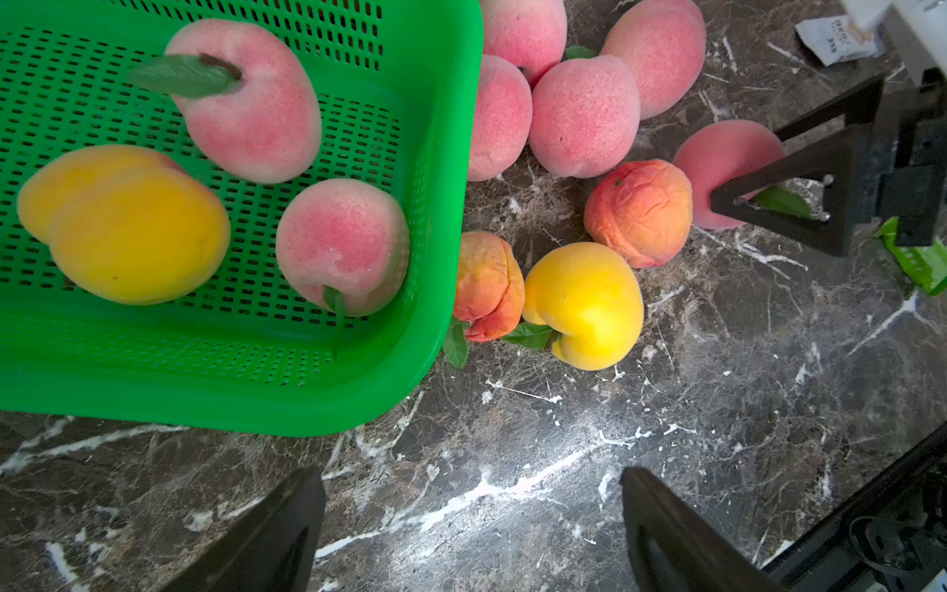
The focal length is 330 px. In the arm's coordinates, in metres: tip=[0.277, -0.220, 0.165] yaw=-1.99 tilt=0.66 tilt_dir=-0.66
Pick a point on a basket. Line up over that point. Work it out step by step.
Basket: at (218, 358)
Spot straight below the gripper: (431, 405)
Offset right in the image ≈ -0.120 m
Offset up in the image ≈ 0.034 m
Image right, in the arm's axes = (cos(yaw), sin(yaw)) = (cos(-1.99), sin(-1.99)) = (-0.407, -0.913)
Image up, in the arm's axes = (-sin(yaw), cos(yaw)) = (0.913, -0.407)
Move = offset right * image right + offset up * image up = -0.120 * (-0.407, -0.913) + 0.034 * (0.913, -0.407) = (0.080, 0.096) m
Goal = tip + move = (0.277, -0.220) + (0.080, 0.096) = (0.357, -0.124) m
Length of the move = sqrt(0.080^2 + 0.096^2) = 0.125 m
Lined up already (within 0.02 m)? 0.125 >= 0.02, so no
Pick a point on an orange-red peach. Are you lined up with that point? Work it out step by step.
Orange-red peach: at (735, 146)
Spot straight below the gripper: (431, 405)
Offset right in the image ≈ 0.210 m
Offset up in the image ≈ 0.171 m
Image right, in the arm's axes = (cos(yaw), sin(yaw)) = (cos(-1.99), sin(-1.99)) = (-0.407, -0.913)
Image up, in the arm's axes = (-sin(yaw), cos(yaw)) = (0.913, -0.407)
Move = offset right * image right + offset up * image up = 0.210 * (-0.407, -0.913) + 0.171 * (0.913, -0.407) = (0.071, -0.261) m
Goal = tip + move = (0.277, -0.220) + (0.071, -0.261) = (0.348, -0.481) m
Length of the move = sqrt(0.071^2 + (-0.261)^2) = 0.270 m
Lined up (within 0.02 m)? 0.270 >= 0.02, so no
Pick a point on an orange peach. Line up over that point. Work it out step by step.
Orange peach: at (491, 294)
Spot straight below the gripper: (431, 405)
Offset right in the image ≈ 0.031 m
Offset up in the image ≈ 0.068 m
Image right, in the arm's axes = (cos(yaw), sin(yaw)) = (cos(-1.99), sin(-1.99)) = (-0.407, -0.913)
Image up, in the arm's axes = (-sin(yaw), cos(yaw)) = (0.913, -0.407)
Move = offset right * image right + offset up * image up = 0.031 * (-0.407, -0.913) + 0.068 * (0.913, -0.407) = (0.049, -0.056) m
Goal = tip + move = (0.277, -0.220) + (0.049, -0.056) = (0.326, -0.276) m
Length of the move = sqrt(0.049^2 + (-0.056)^2) = 0.074 m
Lined up already (within 0.02 m)? 0.074 >= 0.02, so no
